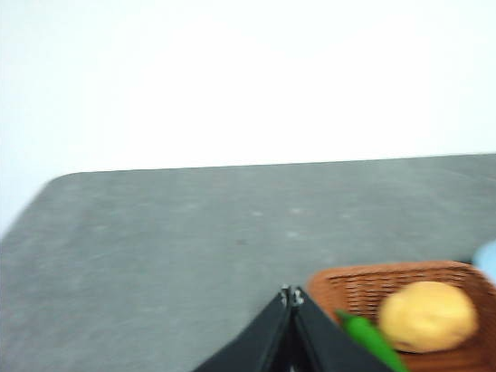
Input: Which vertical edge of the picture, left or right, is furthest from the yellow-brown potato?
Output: Left.
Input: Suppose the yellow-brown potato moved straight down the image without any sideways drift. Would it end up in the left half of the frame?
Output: No.
